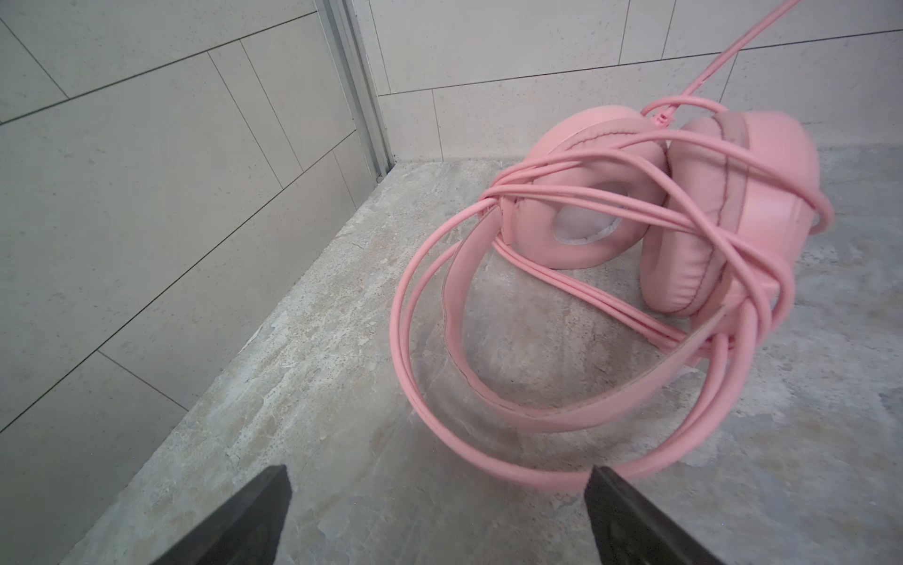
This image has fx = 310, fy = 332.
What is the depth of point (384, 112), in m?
0.451
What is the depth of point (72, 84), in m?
0.207
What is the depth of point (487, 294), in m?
0.246
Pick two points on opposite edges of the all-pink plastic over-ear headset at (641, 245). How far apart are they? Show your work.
Actual size ≈ 15.0 cm
Edges: (545, 134), (749, 370)
Size in pixels = √((749 − 545)² + (370 − 134)²) = 312 px
